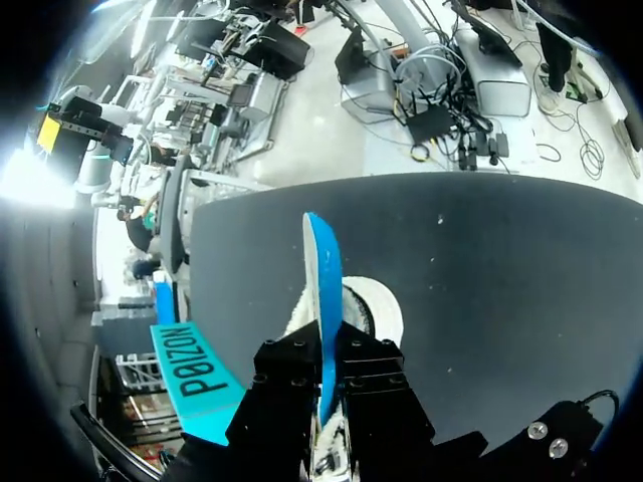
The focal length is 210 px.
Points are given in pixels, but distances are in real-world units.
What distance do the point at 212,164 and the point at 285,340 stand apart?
10.392ft

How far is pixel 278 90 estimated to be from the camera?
1.502 meters

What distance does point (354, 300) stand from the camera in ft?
0.419

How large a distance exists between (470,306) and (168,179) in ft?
9.252

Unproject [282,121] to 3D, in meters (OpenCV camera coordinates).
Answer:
(-0.377, -1.057, 1.515)

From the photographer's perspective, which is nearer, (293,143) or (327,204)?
(327,204)

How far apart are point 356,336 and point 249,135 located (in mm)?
2116

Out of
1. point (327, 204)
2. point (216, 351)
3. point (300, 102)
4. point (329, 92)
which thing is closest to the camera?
point (327, 204)

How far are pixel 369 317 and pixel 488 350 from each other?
95mm

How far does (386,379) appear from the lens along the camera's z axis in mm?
69

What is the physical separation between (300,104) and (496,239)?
5.680 ft

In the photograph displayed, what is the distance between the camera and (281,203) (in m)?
0.256

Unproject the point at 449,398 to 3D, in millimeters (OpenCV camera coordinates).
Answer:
(97, 120, 117)

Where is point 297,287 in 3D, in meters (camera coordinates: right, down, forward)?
(-0.033, 0.044, 0.229)

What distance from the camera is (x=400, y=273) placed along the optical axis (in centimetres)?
15.6

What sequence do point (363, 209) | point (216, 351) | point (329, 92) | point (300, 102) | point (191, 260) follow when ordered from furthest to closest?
1. point (300, 102)
2. point (329, 92)
3. point (191, 260)
4. point (216, 351)
5. point (363, 209)

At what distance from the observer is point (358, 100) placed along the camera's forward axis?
28.08 inches

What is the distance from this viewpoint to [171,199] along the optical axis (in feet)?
3.560

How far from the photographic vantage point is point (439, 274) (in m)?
0.136

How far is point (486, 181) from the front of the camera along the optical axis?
11.4cm

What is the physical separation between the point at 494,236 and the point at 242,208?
0.340 metres

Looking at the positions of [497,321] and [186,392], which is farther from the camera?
[186,392]

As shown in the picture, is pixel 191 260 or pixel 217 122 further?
pixel 217 122
